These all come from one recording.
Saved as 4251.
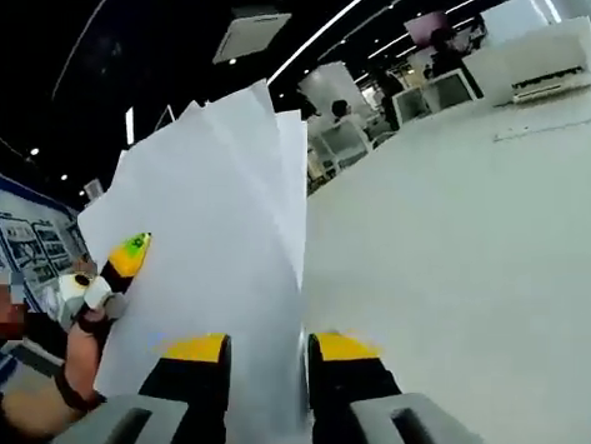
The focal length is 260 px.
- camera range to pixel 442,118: 29 inches
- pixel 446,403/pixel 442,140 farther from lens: pixel 442,140
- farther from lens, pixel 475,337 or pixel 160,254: pixel 160,254
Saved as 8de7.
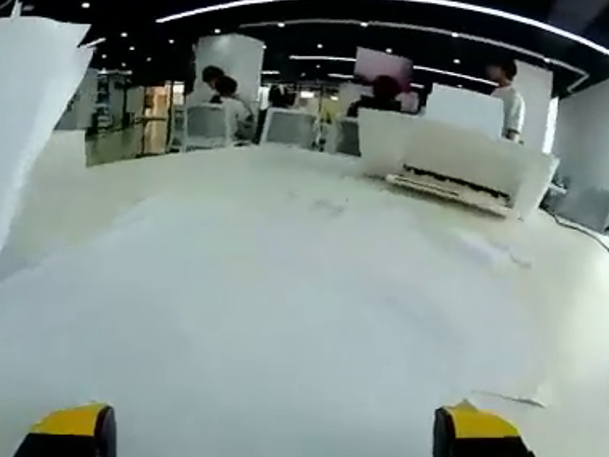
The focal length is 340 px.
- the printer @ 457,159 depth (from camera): 25 inches
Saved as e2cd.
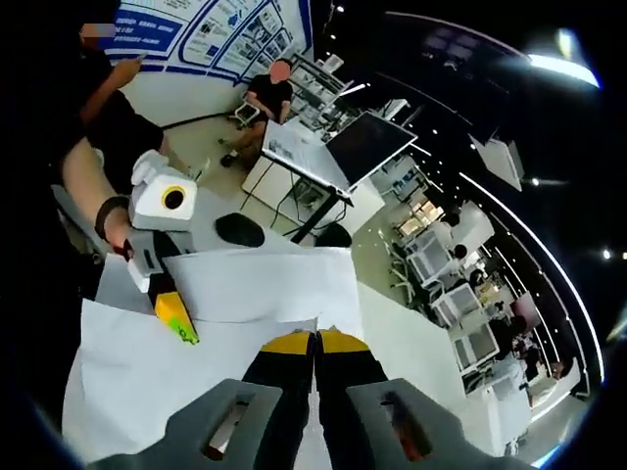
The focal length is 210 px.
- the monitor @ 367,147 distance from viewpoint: 21 inches
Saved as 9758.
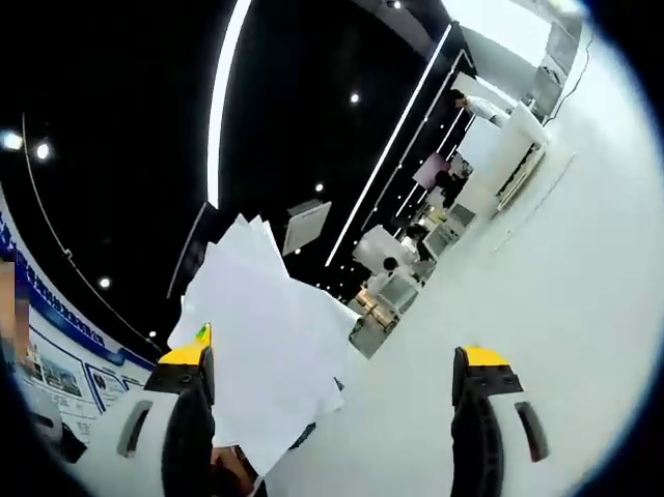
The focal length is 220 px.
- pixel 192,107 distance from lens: 54 inches
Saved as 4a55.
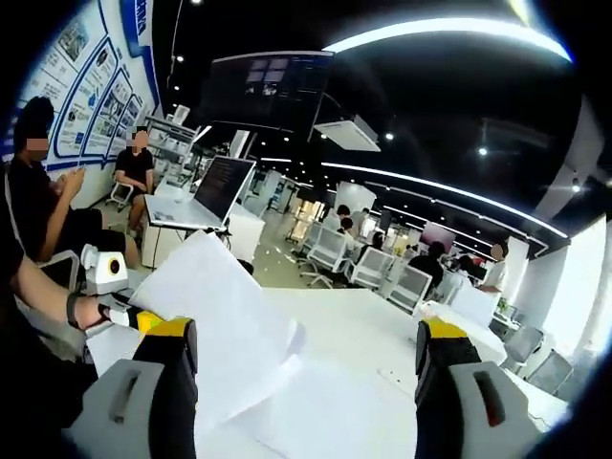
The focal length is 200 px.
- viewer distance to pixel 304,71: 20 inches
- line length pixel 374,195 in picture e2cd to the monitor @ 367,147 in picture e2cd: 53 inches
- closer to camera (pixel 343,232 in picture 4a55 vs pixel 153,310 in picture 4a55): pixel 153,310 in picture 4a55
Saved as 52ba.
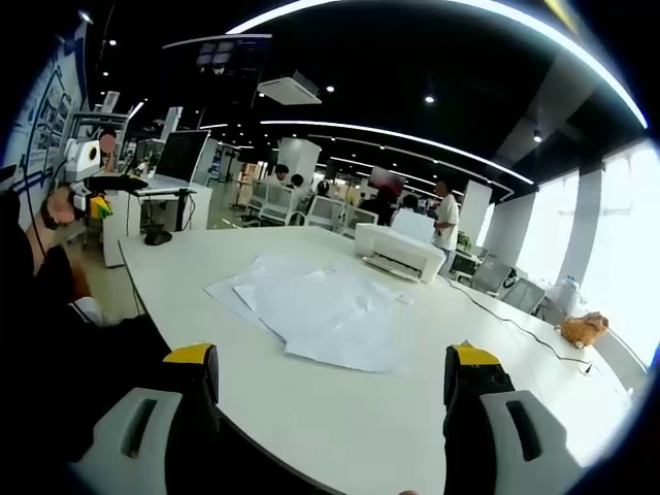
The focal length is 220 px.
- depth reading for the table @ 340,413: 9 inches
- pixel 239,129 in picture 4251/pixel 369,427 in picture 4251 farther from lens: pixel 239,129 in picture 4251
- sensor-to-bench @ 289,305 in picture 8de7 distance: 8 inches
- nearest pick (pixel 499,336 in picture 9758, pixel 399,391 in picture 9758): pixel 499,336 in picture 9758
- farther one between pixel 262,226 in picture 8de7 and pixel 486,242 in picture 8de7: pixel 486,242 in picture 8de7
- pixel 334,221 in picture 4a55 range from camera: 132 inches
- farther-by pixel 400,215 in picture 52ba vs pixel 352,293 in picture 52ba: 23 inches
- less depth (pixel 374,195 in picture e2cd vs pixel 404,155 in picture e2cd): pixel 374,195 in picture e2cd
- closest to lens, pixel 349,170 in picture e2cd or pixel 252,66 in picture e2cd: pixel 349,170 in picture e2cd
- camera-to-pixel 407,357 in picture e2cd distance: 18 inches
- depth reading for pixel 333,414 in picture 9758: 15 inches
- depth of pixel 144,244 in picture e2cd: 6 inches
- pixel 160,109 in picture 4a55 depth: 139 inches
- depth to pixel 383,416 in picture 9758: 9 inches
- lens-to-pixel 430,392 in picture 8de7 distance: 6 inches
